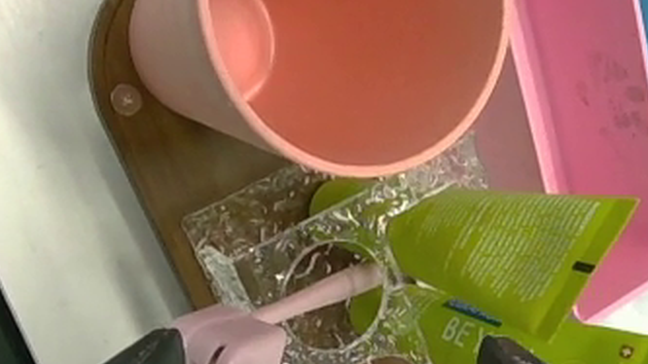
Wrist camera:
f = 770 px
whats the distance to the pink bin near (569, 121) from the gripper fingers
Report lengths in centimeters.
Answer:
29.4 cm
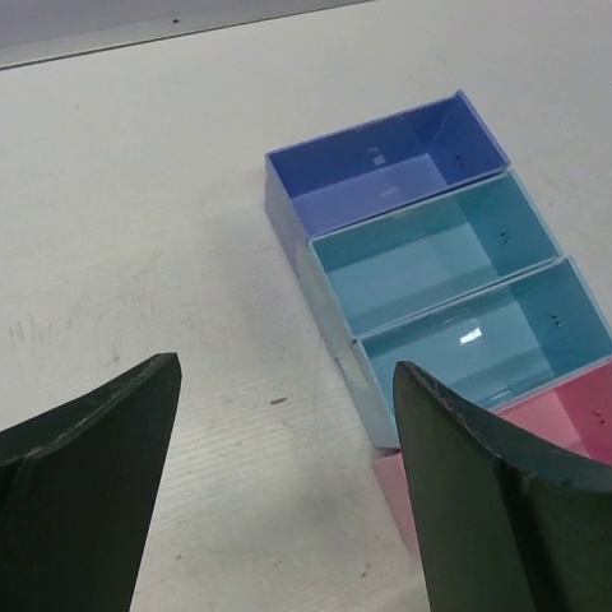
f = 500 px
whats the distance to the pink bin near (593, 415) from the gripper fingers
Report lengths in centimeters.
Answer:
30.9 cm
